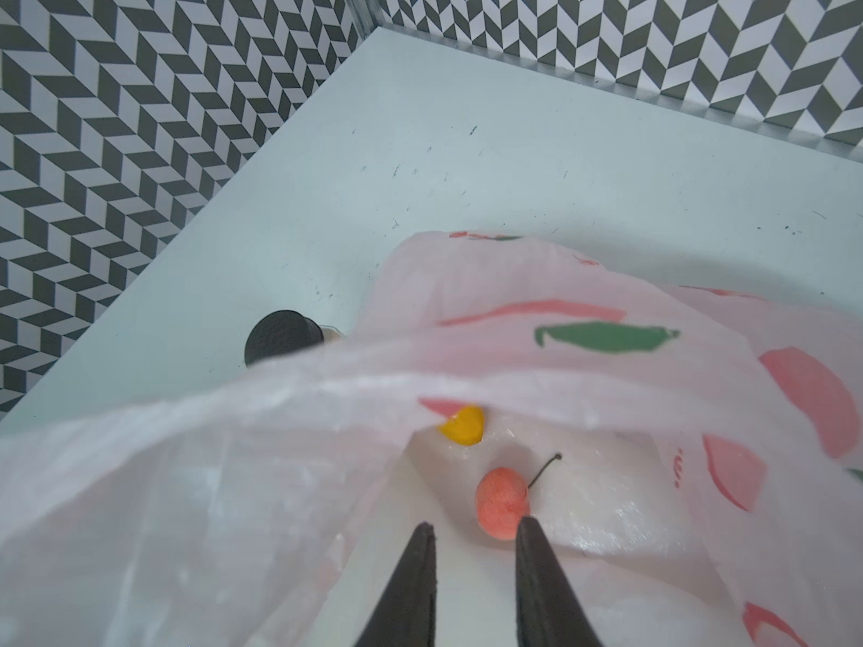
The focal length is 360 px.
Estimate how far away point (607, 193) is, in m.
0.328
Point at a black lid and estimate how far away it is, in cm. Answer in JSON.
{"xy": [295, 329], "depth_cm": 21.2}
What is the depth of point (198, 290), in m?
0.374
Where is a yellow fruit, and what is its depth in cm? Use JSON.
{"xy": [464, 427], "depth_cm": 26.0}
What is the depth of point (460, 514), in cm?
24.8
